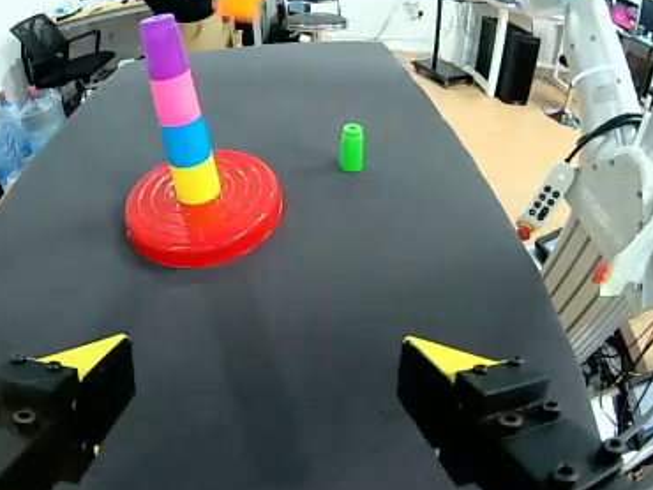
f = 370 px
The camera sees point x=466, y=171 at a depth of 45.8 cm.
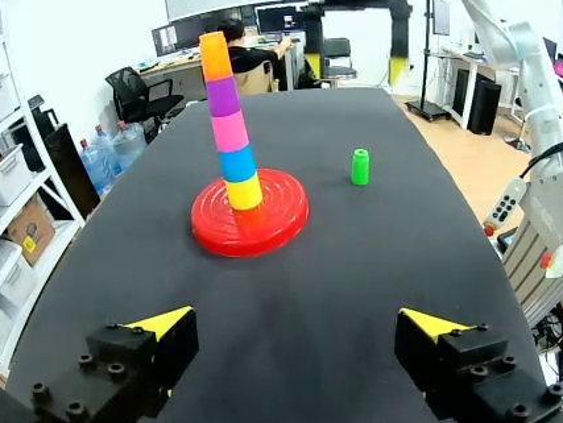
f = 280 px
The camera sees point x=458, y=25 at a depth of 225.9 cm.
